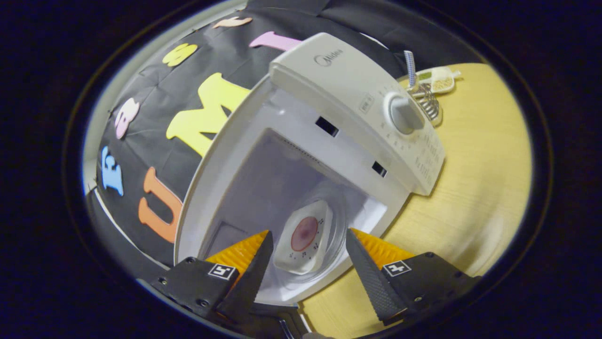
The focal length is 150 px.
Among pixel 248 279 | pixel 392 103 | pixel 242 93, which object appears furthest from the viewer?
pixel 242 93

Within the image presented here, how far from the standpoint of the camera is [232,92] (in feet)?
1.492

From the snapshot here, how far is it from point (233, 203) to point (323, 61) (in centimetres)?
42.3

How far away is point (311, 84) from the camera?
0.093 meters

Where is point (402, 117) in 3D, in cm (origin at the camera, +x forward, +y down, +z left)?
(10.7, -5.8, -9.1)

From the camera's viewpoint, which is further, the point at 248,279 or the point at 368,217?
the point at 368,217

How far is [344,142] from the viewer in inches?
5.47

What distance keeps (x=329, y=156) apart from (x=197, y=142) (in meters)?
0.508

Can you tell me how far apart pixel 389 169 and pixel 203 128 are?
0.566 metres

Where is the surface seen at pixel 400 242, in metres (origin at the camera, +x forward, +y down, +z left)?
(0.158, 0.112, -0.137)

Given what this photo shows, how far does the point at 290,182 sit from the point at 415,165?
14.06 inches

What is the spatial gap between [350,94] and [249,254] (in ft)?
0.525

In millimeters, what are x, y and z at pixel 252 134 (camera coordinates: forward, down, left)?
(119, -36, 43)

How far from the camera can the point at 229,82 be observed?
446 millimetres

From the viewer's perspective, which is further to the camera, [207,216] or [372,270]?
[207,216]

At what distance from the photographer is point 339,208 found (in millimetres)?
247

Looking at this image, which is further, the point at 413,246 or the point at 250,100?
the point at 413,246

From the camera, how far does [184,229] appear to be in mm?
115

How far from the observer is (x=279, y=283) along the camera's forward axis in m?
0.225

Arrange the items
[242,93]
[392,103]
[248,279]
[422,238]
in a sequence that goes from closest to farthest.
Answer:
[248,279] < [392,103] < [422,238] < [242,93]

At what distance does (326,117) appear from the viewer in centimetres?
12.5

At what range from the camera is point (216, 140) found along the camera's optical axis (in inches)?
4.36

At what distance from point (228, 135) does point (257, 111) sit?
0.033 meters
